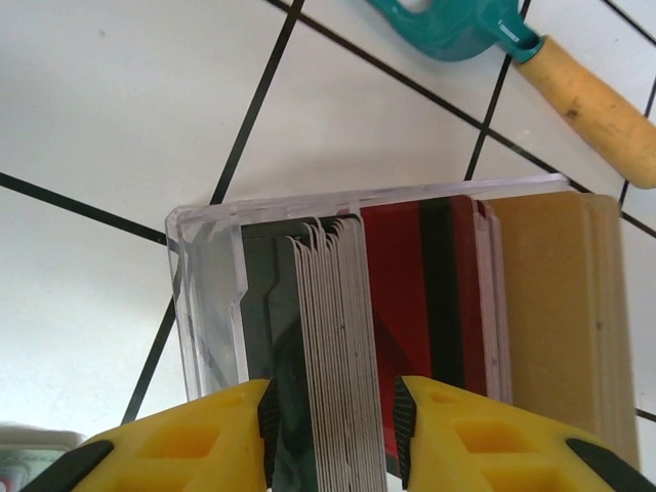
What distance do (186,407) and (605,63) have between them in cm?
26.1

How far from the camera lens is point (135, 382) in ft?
0.464

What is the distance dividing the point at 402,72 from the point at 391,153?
0.036m

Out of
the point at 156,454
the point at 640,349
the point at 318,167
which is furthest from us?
the point at 640,349

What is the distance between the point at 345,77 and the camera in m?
0.165

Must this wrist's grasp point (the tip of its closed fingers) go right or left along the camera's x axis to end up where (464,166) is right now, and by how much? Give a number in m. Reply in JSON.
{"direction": "right", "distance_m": 0.061}

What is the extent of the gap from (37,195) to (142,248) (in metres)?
0.036

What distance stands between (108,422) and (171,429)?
0.296ft

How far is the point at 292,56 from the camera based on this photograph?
15.7cm

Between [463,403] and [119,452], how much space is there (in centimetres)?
5.8

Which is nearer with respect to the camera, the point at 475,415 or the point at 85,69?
the point at 475,415

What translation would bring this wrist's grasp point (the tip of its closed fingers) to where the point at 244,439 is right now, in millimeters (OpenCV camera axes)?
(-16, -4, -28)

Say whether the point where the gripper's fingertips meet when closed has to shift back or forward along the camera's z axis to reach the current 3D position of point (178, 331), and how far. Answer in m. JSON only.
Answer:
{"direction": "forward", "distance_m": 0.053}

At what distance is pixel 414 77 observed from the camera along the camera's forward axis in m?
0.176

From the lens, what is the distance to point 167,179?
143mm

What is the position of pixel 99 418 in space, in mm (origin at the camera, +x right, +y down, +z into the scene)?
(-78, 58, 138)

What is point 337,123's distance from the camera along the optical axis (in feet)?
0.540

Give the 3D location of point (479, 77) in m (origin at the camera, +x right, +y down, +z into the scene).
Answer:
(0.071, -0.081, 0.188)

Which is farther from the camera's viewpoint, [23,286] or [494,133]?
[494,133]

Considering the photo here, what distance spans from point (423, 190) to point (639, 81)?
15.7 cm

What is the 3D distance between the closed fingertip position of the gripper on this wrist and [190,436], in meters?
0.035

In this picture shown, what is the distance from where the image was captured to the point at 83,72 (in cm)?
13.3

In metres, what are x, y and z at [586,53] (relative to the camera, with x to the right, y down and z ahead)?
(0.137, -0.104, 0.211)

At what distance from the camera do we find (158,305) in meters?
0.143

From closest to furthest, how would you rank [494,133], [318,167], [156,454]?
1. [156,454]
2. [318,167]
3. [494,133]

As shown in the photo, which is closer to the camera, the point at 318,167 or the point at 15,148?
the point at 15,148

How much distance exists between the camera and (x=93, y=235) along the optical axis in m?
0.136
